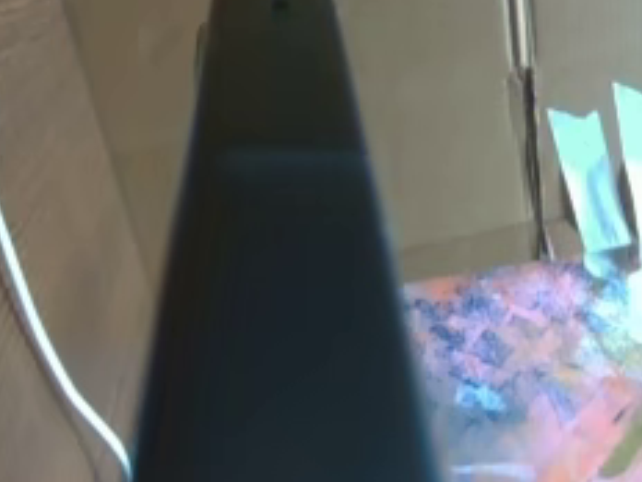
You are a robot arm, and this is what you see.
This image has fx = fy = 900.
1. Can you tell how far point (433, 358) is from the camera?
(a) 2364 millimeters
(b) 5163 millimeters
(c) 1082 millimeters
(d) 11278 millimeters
c
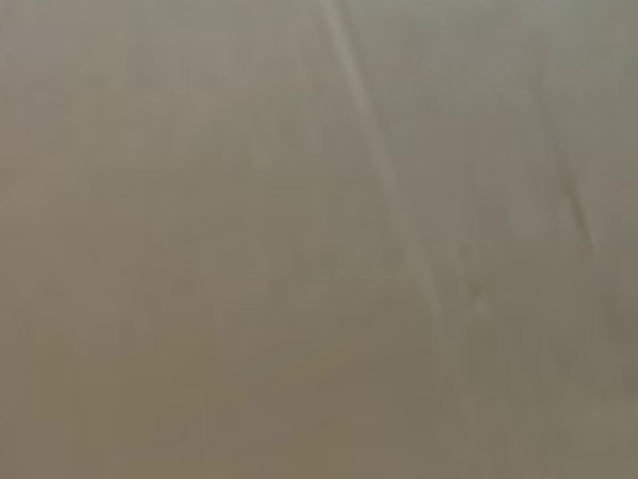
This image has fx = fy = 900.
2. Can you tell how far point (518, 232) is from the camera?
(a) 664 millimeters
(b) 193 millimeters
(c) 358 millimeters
a
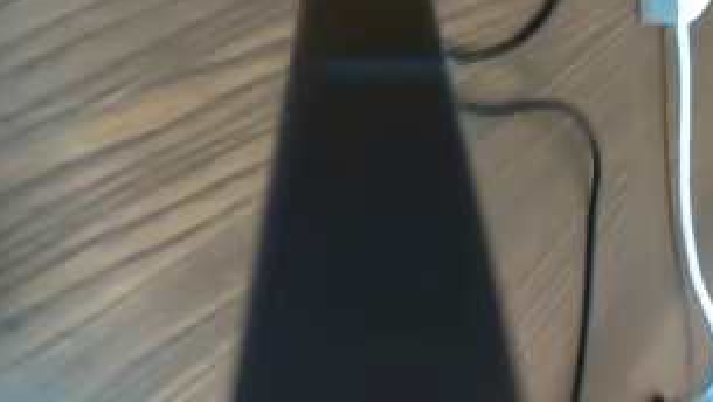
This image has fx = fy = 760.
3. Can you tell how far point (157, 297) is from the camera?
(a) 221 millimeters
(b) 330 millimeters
a
